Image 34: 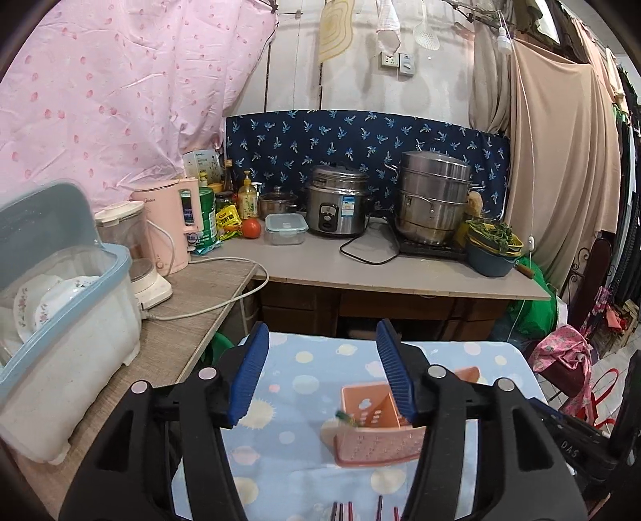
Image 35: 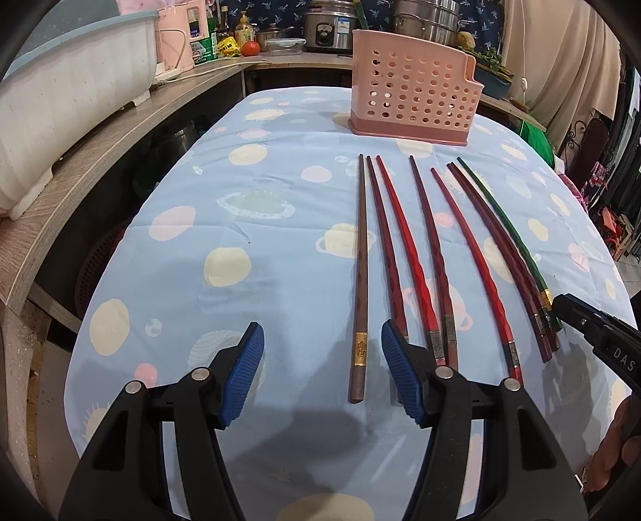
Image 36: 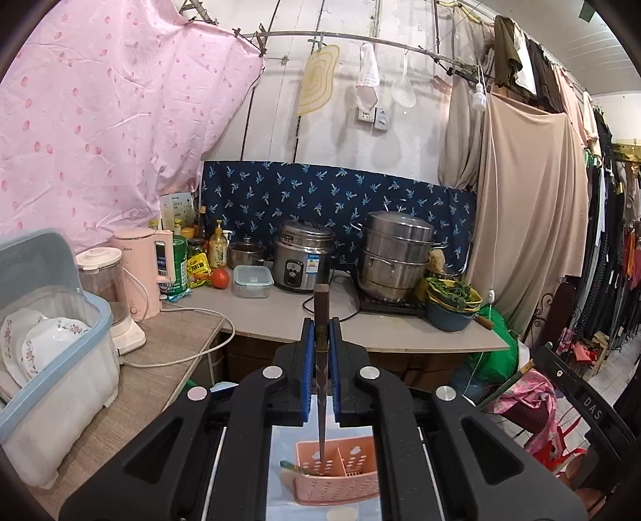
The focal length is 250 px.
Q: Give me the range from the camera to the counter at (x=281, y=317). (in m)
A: Looks like 0.792 m.
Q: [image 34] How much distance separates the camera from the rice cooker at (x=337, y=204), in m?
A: Depth: 0.877 m.
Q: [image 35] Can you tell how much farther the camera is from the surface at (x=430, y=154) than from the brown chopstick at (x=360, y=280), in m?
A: About 0.107 m.
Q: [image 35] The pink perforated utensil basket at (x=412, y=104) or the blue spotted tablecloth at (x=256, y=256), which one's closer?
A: That would be the blue spotted tablecloth.
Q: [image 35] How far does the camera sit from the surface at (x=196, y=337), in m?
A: Roughly 0.133 m from the viewpoint.
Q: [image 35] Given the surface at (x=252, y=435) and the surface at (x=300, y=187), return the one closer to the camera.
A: Pretty sure it's the surface at (x=252, y=435).
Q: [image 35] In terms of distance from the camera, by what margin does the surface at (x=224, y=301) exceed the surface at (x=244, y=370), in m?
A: Around 0.060 m, I think.
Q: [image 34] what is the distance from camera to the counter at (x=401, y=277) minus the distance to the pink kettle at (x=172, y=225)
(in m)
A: Looks like 0.148 m.
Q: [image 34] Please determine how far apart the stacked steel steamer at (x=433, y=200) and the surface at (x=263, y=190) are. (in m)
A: Straight line: 0.850 m.
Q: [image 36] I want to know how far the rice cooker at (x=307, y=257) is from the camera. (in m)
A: Estimated at 0.937 m.
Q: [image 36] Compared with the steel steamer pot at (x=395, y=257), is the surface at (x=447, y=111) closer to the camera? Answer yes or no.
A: No
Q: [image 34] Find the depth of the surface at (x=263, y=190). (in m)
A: It's roughly 1.231 m from the lens.
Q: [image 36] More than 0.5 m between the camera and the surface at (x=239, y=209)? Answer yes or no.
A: Yes
